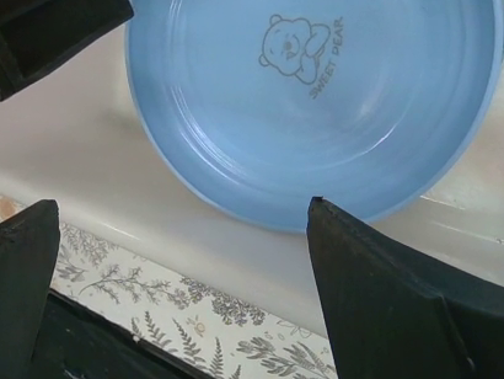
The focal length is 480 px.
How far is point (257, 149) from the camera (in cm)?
28.7
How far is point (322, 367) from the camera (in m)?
0.35
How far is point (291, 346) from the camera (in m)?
0.36
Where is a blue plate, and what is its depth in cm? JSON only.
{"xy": [316, 28], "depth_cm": 26.2}
